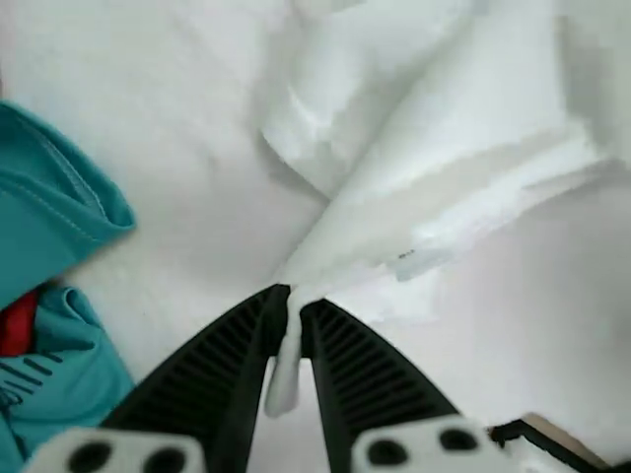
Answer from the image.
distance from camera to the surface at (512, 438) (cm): 22.3
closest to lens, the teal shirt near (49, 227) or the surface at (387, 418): surface at (387, 418)
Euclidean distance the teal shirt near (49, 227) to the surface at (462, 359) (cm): 18.5
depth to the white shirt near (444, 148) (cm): 15.5
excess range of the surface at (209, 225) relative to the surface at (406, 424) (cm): 10.8
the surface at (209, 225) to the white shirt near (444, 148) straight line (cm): 9.9
